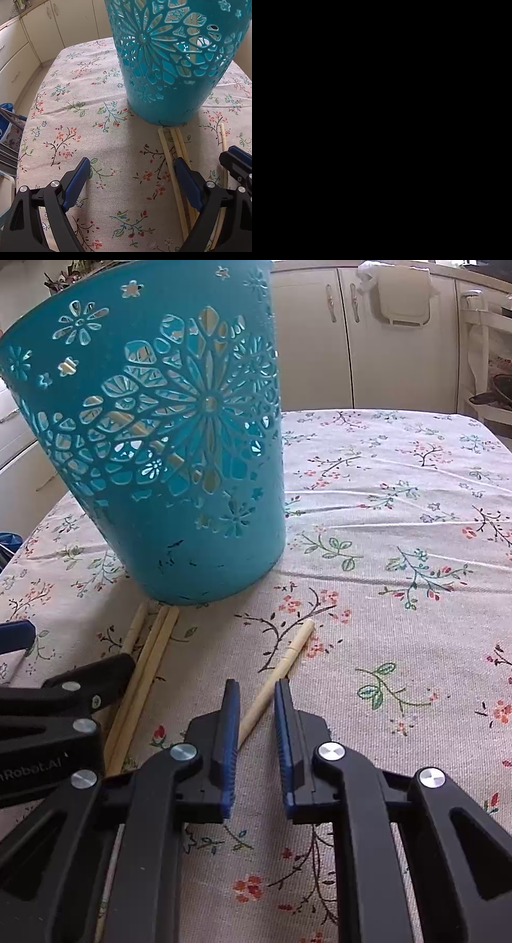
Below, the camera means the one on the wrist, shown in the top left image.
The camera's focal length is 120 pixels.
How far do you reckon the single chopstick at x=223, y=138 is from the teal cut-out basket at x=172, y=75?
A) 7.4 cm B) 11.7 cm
B
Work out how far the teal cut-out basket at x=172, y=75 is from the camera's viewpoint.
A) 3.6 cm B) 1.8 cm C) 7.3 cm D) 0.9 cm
C
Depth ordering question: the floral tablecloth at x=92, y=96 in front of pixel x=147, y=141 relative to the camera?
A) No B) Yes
A
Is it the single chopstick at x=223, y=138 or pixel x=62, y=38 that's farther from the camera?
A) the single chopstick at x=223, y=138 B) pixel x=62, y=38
B
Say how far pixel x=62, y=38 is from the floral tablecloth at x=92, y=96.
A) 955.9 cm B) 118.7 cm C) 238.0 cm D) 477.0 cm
B
